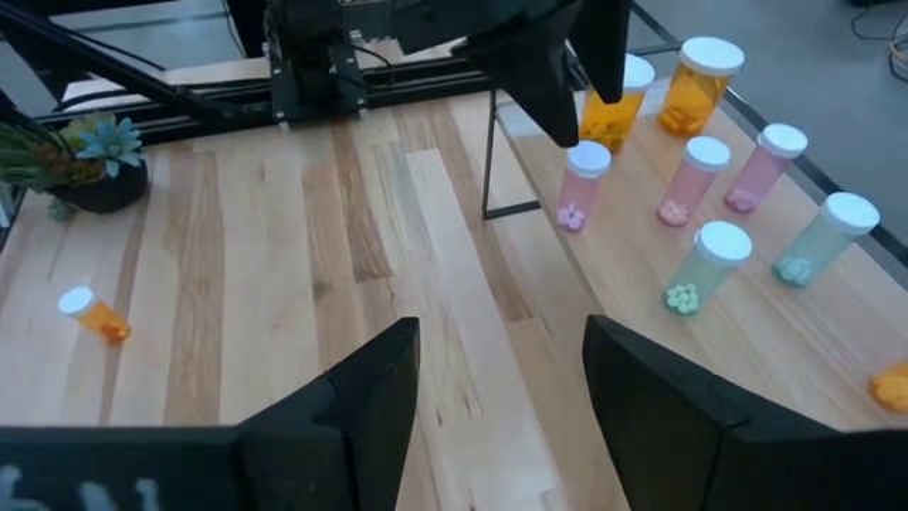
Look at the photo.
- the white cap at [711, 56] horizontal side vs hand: right
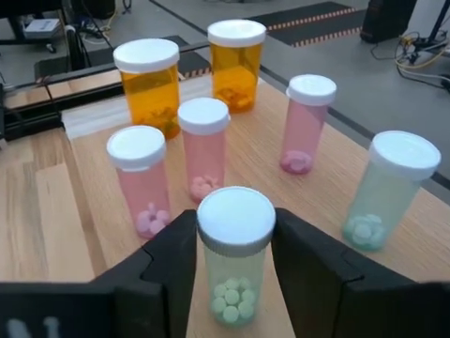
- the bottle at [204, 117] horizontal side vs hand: left
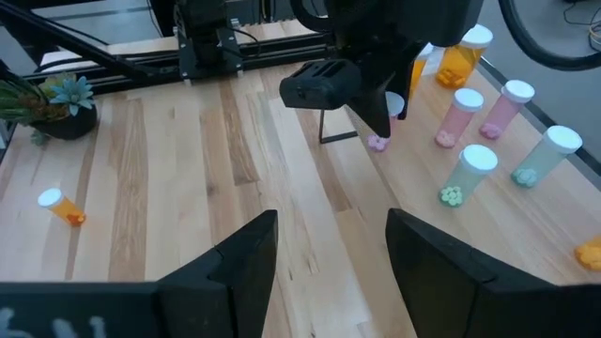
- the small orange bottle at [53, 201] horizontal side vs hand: left
